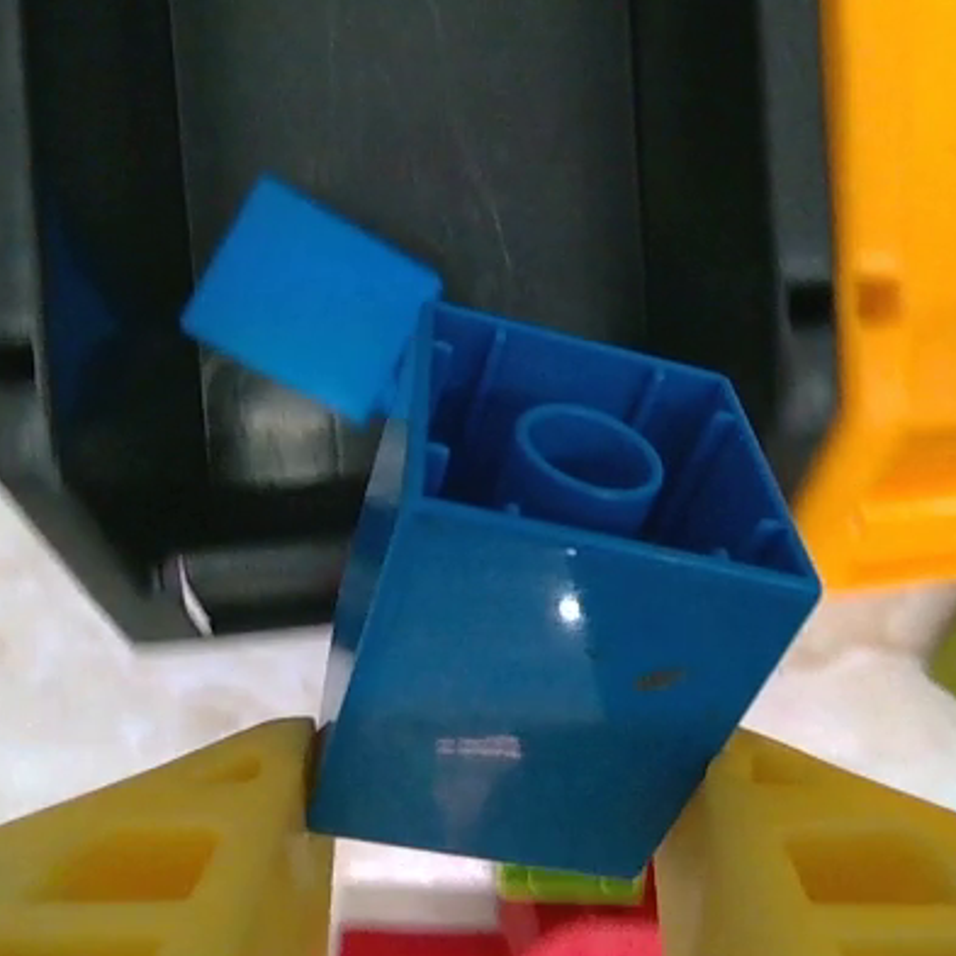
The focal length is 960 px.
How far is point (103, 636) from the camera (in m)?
0.22
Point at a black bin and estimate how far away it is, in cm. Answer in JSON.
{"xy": [524, 52], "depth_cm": 20.6}
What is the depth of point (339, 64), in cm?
20.4
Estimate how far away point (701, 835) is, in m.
0.08
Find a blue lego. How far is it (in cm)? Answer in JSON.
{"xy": [580, 577], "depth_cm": 7.3}
